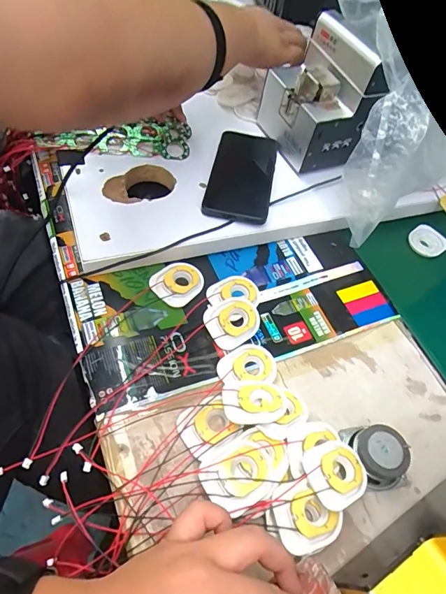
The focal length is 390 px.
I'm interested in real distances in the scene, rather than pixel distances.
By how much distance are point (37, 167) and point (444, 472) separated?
57.0 cm

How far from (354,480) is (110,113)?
0.38 metres

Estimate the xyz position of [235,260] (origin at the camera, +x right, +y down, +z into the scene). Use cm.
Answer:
(1.6, -4.4, 47.7)

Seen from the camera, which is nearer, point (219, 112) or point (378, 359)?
point (378, 359)

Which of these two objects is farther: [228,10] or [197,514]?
[228,10]

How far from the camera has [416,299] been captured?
57.0cm

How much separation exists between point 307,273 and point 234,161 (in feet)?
0.65

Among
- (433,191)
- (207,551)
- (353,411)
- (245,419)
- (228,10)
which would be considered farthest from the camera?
(433,191)

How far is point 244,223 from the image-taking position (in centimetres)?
46.8

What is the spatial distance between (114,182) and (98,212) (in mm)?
45

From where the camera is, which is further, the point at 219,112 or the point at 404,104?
the point at 219,112

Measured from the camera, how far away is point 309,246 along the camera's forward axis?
0.50m

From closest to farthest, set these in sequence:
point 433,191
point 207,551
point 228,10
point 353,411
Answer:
point 207,551, point 353,411, point 228,10, point 433,191

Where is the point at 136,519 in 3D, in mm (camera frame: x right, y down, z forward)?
(-67, 173, 306)

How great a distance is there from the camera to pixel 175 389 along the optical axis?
37.2 cm

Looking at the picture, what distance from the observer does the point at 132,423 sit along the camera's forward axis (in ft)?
1.14

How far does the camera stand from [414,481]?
0.36 m

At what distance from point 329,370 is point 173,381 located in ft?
0.53

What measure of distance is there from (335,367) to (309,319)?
0.200 feet

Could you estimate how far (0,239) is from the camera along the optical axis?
23.57 inches

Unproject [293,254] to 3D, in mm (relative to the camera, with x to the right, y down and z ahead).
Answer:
(88, -54, 490)

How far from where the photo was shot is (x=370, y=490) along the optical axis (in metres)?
0.35

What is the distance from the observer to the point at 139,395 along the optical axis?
36.2cm
